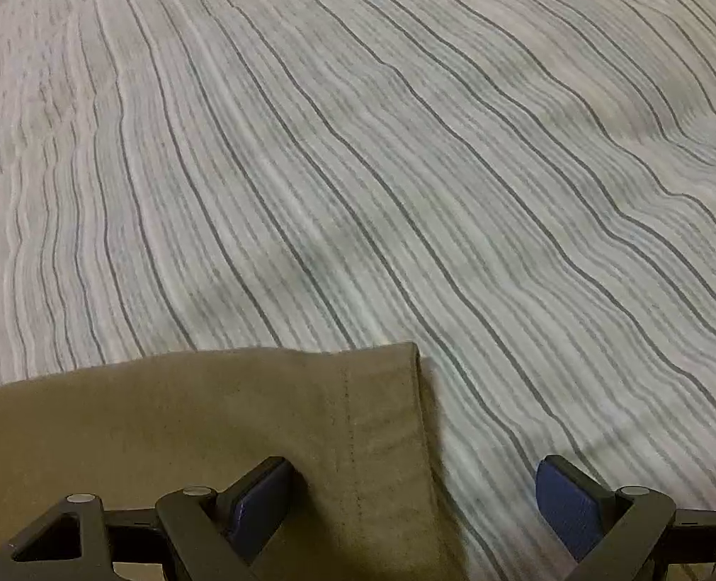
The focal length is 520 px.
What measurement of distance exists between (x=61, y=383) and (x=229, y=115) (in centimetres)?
15.6

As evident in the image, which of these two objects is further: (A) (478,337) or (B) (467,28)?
(B) (467,28)

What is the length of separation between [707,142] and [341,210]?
6.04 inches

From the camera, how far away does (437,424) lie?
0.147 metres

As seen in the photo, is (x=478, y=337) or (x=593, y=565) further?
(x=478, y=337)

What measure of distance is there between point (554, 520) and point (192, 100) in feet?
0.874

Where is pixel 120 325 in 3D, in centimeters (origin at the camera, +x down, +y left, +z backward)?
(1.3, 10.1, -20.6)

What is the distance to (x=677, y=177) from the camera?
6.72 inches

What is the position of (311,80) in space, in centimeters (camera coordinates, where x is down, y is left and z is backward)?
(-10.5, 2.4, -24.7)

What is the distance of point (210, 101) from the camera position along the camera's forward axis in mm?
262

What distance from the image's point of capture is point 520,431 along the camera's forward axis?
14.3 cm

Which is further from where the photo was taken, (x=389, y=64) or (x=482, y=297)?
(x=389, y=64)

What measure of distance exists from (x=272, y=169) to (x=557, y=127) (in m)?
0.123

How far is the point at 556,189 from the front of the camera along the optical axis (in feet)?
0.600

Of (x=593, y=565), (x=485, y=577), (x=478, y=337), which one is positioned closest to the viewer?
(x=593, y=565)

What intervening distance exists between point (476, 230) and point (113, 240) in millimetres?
171

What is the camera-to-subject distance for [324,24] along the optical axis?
26.4 cm

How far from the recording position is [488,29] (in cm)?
22.9

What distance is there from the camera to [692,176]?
16.8 centimetres

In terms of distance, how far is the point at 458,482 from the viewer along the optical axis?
13.6 cm

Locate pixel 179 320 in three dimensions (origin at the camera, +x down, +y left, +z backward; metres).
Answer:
(0.011, 0.070, -0.197)

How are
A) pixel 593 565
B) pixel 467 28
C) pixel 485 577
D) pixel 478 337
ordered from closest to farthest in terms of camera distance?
pixel 593 565, pixel 485 577, pixel 478 337, pixel 467 28

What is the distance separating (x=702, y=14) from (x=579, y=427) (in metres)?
0.221
